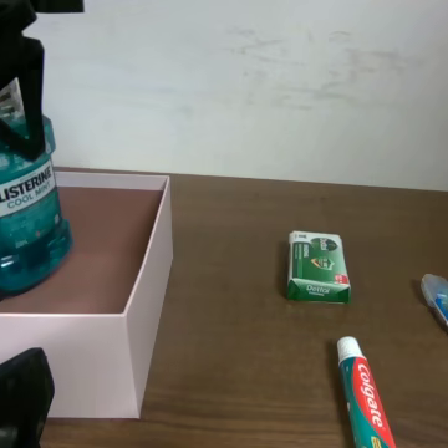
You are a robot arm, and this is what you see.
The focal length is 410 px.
(1) If a hand at the photo's centre retreats from the toothpaste tube, does it go left or right? Answer in JSON.
Solution: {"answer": "left"}
(2) If you kept only the pixel columns with index above width / 2, would the toothpaste tube still be visible? Answer in JSON.
Solution: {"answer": "yes"}
